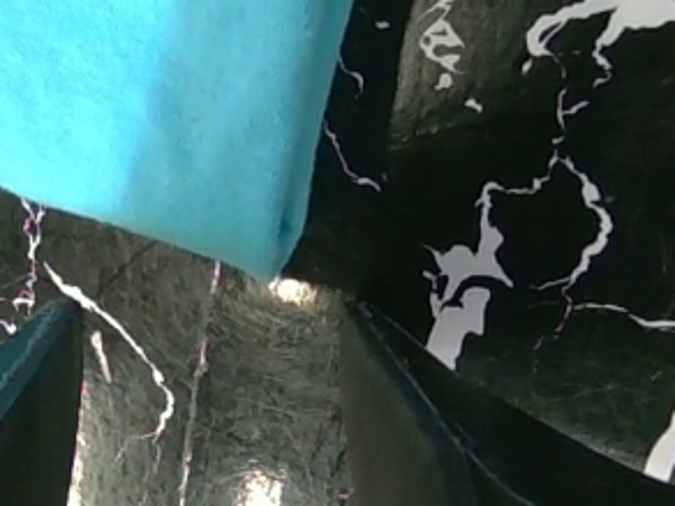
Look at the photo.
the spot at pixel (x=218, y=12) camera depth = 124 millimeters
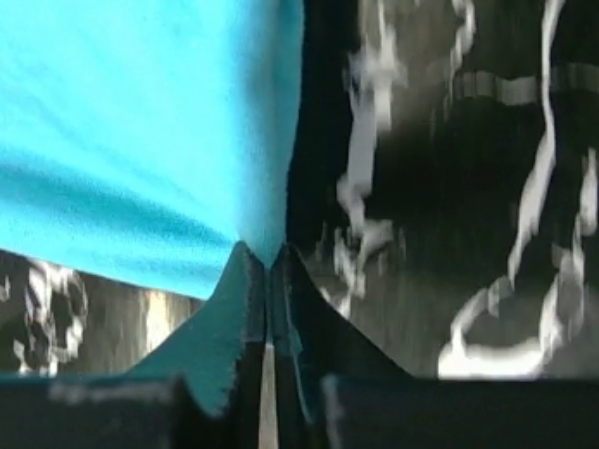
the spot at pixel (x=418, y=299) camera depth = 153 millimeters
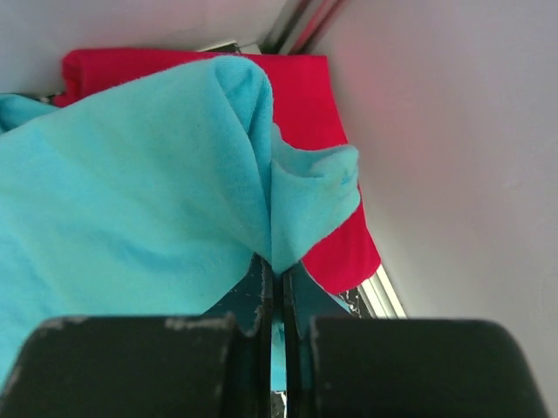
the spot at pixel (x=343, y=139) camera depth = 306 millimeters
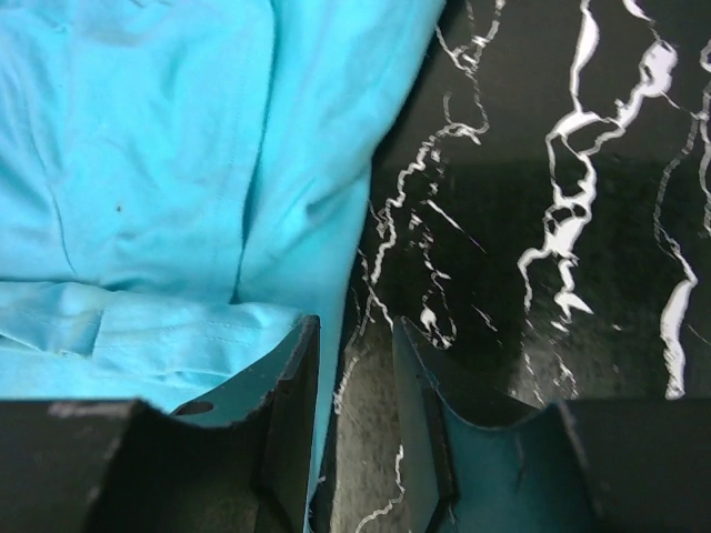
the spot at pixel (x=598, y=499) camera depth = 30 millimeters
